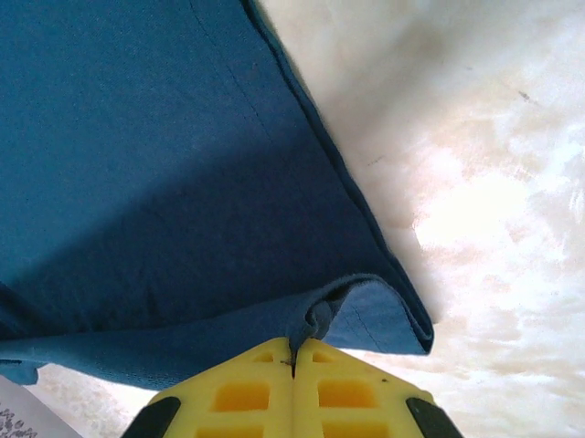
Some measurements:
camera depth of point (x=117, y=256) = 0.237 m
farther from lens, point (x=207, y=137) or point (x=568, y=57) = point (x=207, y=137)
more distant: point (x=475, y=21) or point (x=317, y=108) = point (x=317, y=108)
